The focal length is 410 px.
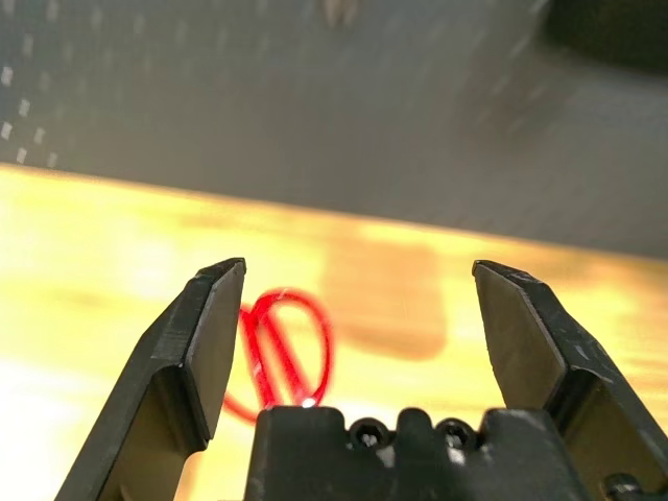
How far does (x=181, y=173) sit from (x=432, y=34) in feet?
0.684

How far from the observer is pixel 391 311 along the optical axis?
12.27 inches

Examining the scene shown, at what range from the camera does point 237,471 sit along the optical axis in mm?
232

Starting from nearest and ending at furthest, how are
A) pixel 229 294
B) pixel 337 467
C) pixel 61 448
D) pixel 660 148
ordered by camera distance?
pixel 337 467 → pixel 229 294 → pixel 61 448 → pixel 660 148

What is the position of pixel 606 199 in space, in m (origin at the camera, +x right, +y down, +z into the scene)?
(0.213, -0.039, 0.313)

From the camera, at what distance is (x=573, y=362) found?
0.076m

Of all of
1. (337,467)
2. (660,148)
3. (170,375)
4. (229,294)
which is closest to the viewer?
(337,467)

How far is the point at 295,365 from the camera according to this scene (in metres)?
0.272

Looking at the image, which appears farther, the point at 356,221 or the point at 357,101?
the point at 356,221

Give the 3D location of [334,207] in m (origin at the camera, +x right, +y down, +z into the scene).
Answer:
(0.003, -0.036, 0.344)

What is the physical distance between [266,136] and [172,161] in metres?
0.081

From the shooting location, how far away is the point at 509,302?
0.102 m

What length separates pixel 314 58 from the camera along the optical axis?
9.58 inches

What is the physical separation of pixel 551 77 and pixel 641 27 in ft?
0.148

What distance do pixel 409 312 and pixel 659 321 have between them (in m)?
0.206

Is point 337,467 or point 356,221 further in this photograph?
point 356,221

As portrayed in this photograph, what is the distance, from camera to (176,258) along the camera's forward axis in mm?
316

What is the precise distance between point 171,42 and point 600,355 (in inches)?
10.26

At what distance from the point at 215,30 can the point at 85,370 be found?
22.0cm

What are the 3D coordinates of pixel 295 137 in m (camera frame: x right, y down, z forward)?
(-0.025, -0.080, 0.290)

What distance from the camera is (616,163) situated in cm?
28.6

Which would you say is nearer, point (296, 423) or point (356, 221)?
point (296, 423)

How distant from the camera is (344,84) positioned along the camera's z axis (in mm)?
255
